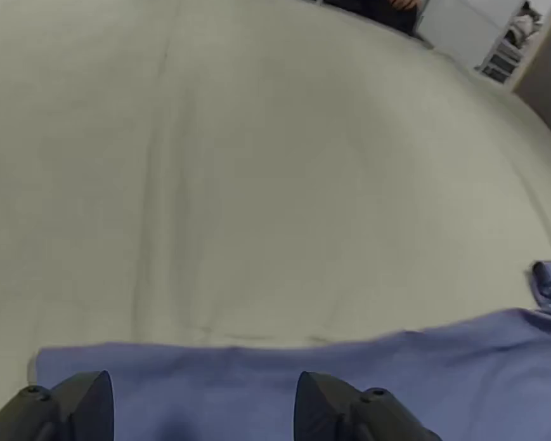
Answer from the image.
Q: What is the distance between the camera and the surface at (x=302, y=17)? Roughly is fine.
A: 0.65 metres.
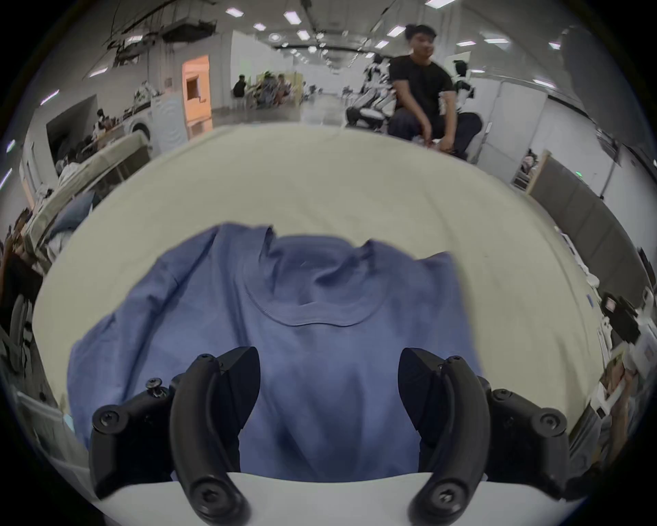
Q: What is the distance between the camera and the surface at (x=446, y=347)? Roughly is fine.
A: 0.16 metres.
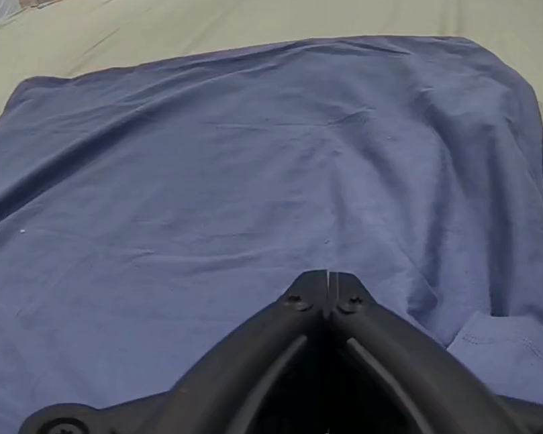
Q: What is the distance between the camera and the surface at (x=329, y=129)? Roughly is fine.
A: 0.33 metres.
